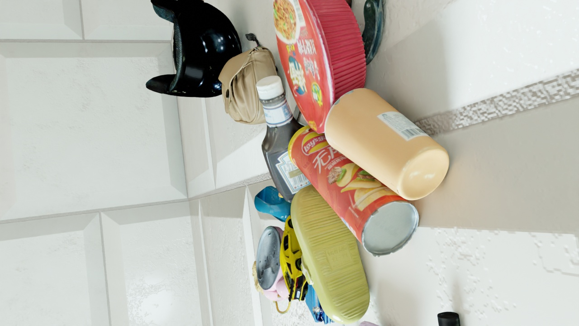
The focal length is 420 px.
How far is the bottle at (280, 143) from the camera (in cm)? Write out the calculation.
Edges: (274, 75), (290, 202)
True span across the view ≈ 19.1 cm
Apparent span = √((290 - 274)² + (202 - 75)²) = 128 px
Distance from the camera = focal length × true span / apparent span = 420 × 19.1 / 128 = 62.7 cm
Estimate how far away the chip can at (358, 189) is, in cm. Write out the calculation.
Edges: (288, 144), (409, 240)
True span across the view ≈ 19.3 cm
Apparent span = √((409 - 288)² + (240 - 144)²) = 154 px
Distance from the camera = focal length × true span / apparent span = 420 × 19.3 / 154 = 52.6 cm
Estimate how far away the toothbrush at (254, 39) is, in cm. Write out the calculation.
Edges: (246, 33), (278, 69)
True span across the view ≈ 10.1 cm
Apparent span = √((278 - 246)² + (69 - 33)²) = 48 px
Distance from the camera = focal length × true span / apparent span = 420 × 10.1 / 48 = 88.4 cm
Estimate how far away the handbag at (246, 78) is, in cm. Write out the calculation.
Edges: (254, 47), (254, 124)
True span across the view ≈ 15.7 cm
Apparent span = 124 - 47 = 77 px
Distance from the camera = focal length × true span / apparent span = 420 × 15.7 / 77 = 85.6 cm
